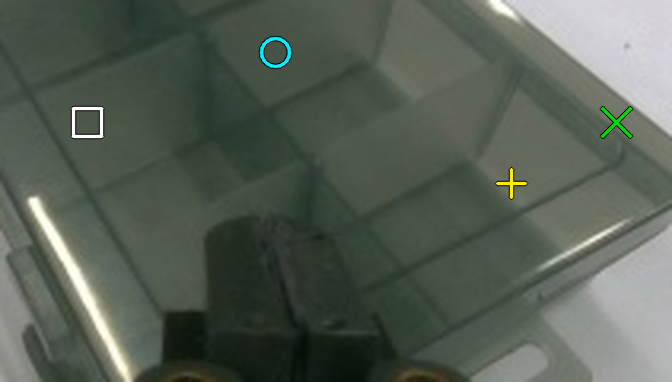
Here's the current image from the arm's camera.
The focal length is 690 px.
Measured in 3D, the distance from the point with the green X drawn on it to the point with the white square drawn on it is 0.13 m.
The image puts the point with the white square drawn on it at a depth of 0.17 m.
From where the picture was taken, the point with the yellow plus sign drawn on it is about 0.17 m away.
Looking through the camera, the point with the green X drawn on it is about 0.17 m away.
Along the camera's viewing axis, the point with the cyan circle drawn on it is 0.20 m out.
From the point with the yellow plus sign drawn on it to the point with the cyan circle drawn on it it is 0.08 m.
